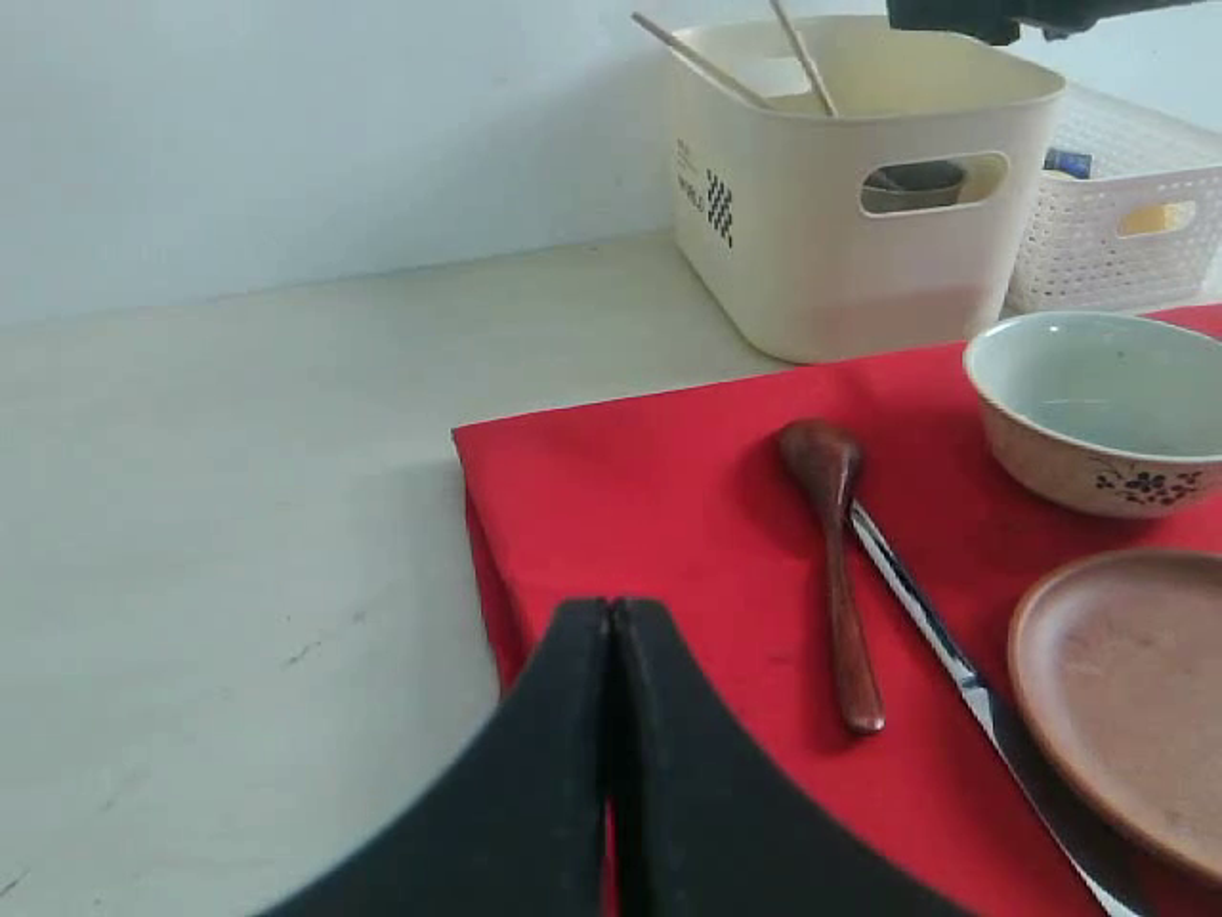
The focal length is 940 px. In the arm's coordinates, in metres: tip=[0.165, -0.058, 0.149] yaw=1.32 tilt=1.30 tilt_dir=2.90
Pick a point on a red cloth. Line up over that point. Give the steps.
Red cloth: pixel (663, 497)
Where the gripper would land: below the picture
Offset right in the picture ≈ 0.017 m
Offset up in the picture ≈ 0.246 m
Picture right, in the arm's axes = (cos(yaw), sin(yaw)) = (cos(1.32), sin(1.32)) = (0.248, 0.969)
Picture up, in the arm's axes = (-sin(yaw), cos(yaw)) = (-0.969, 0.248)
Move = offset right × picture right + offset up × picture up = 0.017 × (0.248, 0.969) + 0.246 × (-0.969, 0.248) = (-0.234, 0.077) m
Target = tip + move = (0.165, -0.058) + (-0.234, 0.077) = (-0.069, 0.019) m
Distance to move = √((-0.234)² + 0.077²) = 0.246 m
Already lined up (within 0.02 m)? 0.246 ≥ 0.02, so no
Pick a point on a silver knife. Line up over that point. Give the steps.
Silver knife: pixel (1083, 839)
Where the gripper would land: below the picture
Offset right in the picture ≈ 0.135 m
Offset up in the picture ≈ 0.080 m
Picture right, in the arm's axes = (cos(yaw), sin(yaw)) = (cos(1.32), sin(1.32)) = (0.248, 0.969)
Picture up, in the arm's axes = (-sin(yaw), cos(yaw)) = (-0.969, 0.248)
Move = offset right × picture right + offset up × picture up = 0.135 × (0.248, 0.969) + 0.080 × (-0.969, 0.248) = (-0.044, 0.151) m
Target = tip + move = (0.165, -0.058) + (-0.044, 0.151) = (0.121, 0.093) m
Distance to move = √((-0.044)² + 0.151²) = 0.157 m
Already lined up (within 0.02 m)? 0.157 ≥ 0.02, so no
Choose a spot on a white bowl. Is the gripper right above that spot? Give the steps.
White bowl: pixel (1100, 405)
Where the gripper would land: below the picture
Offset right in the picture ≈ 0.229 m
Offset up in the picture ≈ 0.295 m
Picture right, in the arm's axes = (cos(yaw), sin(yaw)) = (cos(1.32), sin(1.32)) = (0.248, 0.969)
Picture up, in the arm's axes = (-sin(yaw), cos(yaw)) = (-0.969, 0.248)
Move = offset right × picture right + offset up × picture up = 0.229 × (0.248, 0.969) + 0.295 × (-0.969, 0.248) = (-0.229, 0.295) m
Target = tip + move = (0.165, -0.058) + (-0.229, 0.295) = (-0.064, 0.237) m
Distance to move = √((-0.229)² + 0.295²) = 0.373 m
Lined up (within 0.02 m)? 0.373 ≥ 0.02, so no
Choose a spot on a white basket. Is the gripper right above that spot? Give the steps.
White basket: pixel (821, 277)
Where the gripper would land: below the picture
Offset right in the picture ≈ 0.107 m
Offset up in the picture ≈ 0.368 m
Picture right, in the arm's axes = (cos(yaw), sin(yaw)) = (cos(1.32), sin(1.32)) = (0.248, 0.969)
Picture up, in the arm's axes = (-sin(yaw), cos(yaw)) = (-0.969, 0.248)
Move = offset right × picture right + offset up × picture up = 0.107 × (0.248, 0.969) + 0.368 × (-0.969, 0.248) = (-0.330, 0.195) m
Target = tip + move = (0.165, -0.058) + (-0.330, 0.195) = (-0.165, 0.137) m
Distance to move = √((-0.330)² + 0.195²) = 0.383 m
Lined up (within 0.02 m)? 0.383 ≥ 0.02, so no
